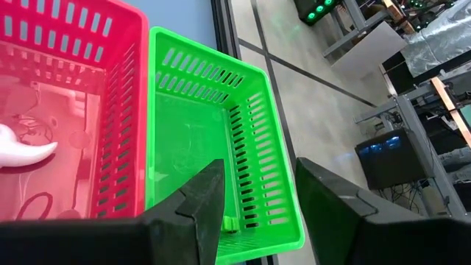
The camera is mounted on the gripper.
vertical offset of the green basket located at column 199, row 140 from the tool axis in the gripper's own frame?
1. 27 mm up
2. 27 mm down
2
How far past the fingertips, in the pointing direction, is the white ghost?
19 mm
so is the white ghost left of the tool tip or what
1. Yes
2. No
1
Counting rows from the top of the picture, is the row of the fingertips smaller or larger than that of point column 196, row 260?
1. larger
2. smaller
2
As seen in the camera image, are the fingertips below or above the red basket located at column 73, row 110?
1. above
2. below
2
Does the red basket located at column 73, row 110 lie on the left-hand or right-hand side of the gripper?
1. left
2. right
1
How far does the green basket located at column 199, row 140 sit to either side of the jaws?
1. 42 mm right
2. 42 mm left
2
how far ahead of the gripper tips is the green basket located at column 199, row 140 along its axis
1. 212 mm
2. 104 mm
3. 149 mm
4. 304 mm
2
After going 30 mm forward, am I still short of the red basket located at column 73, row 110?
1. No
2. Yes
2
